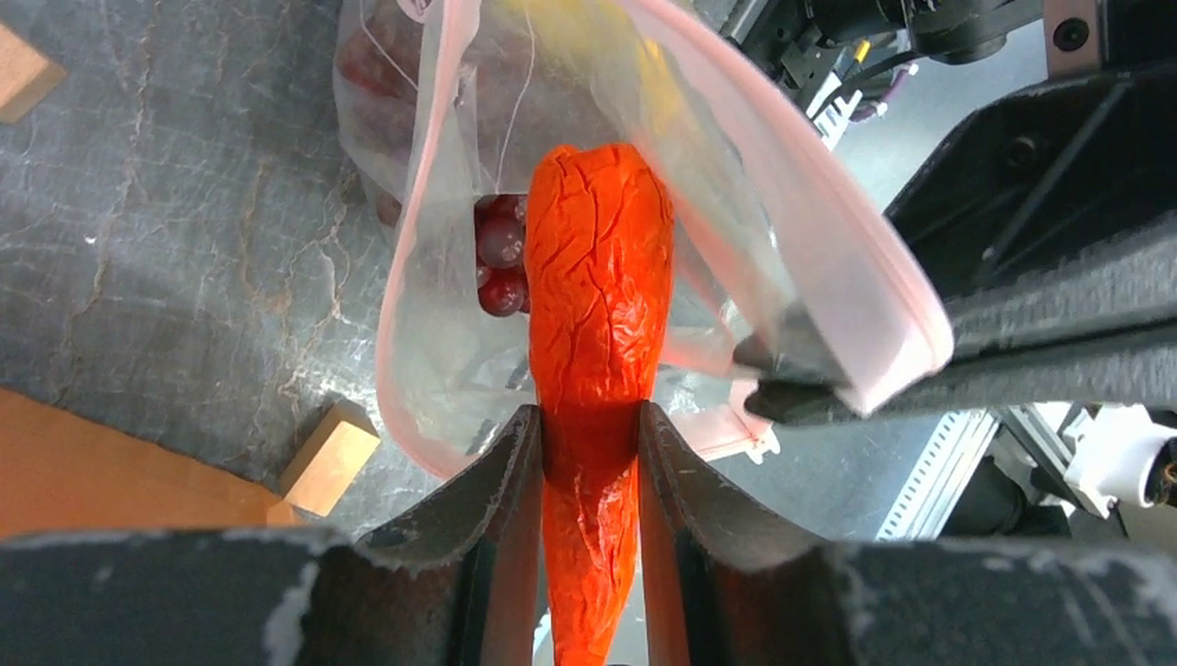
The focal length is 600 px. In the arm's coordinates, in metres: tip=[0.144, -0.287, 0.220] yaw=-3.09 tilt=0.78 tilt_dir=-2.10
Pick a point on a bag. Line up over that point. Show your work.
Bag: pixel (790, 253)
Spot straight below the gripper: (408, 285)
Error right in the image ≈ -0.001 m
Error up in the image ≈ 0.045 m
Image right, in the arm's axes = (cos(yaw), sin(yaw)) = (cos(-3.09), sin(-3.09)) = (-0.999, -0.052)
Image up, in the arm's axes = (-sin(yaw), cos(yaw)) = (0.052, -0.999)
Move = error right × image right + error up × image up = -0.001 × (-0.999, -0.052) + 0.045 × (0.052, -0.999) = (0.003, -0.045) m
Target = tip + move = (0.144, -0.287) + (0.003, -0.045) = (0.147, -0.332) m
Length of the move = √(0.003² + (-0.045)²) = 0.045 m
Already lined up (within 0.02 m)? 0.045 ≥ 0.02, so no
